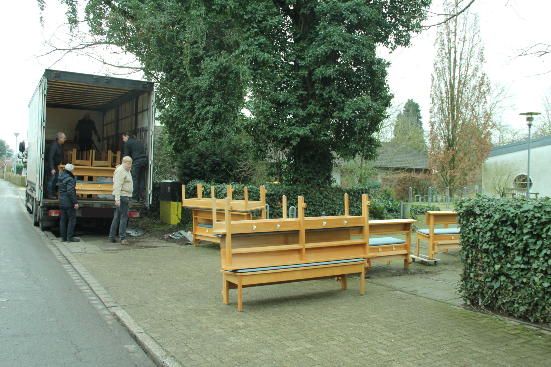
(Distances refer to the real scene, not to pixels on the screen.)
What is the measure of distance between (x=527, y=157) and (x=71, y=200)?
2625 centimetres

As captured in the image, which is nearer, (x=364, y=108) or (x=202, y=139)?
(x=364, y=108)

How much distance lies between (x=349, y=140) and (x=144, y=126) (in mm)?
6074

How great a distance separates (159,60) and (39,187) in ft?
29.4

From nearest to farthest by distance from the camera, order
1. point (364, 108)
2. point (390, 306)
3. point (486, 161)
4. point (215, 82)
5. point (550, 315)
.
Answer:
point (550, 315), point (390, 306), point (364, 108), point (215, 82), point (486, 161)

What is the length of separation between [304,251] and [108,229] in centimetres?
867

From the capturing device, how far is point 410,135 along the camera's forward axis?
29047 mm

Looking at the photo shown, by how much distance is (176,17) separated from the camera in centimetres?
1709

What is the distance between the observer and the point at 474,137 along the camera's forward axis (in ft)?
91.6

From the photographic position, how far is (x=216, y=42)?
54.4 ft

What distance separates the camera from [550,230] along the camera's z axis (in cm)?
431

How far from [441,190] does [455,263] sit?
2181 centimetres

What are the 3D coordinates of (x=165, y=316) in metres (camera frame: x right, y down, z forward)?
(-1.27, 1.52, 4.90)

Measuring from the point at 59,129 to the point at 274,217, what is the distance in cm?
849

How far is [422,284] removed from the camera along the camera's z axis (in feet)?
22.0

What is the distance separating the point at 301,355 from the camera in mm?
3777

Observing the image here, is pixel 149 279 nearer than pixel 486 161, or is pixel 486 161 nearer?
pixel 149 279

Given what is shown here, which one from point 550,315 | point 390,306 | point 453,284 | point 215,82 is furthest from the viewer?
point 215,82

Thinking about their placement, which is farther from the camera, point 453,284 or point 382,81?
point 382,81

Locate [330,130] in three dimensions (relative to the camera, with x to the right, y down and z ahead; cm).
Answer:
(169, -162, 1312)

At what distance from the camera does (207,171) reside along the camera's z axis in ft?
48.0

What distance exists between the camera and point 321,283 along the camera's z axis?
6719 millimetres

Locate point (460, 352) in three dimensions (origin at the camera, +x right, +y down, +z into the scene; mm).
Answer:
(1692, 1547, 3898)
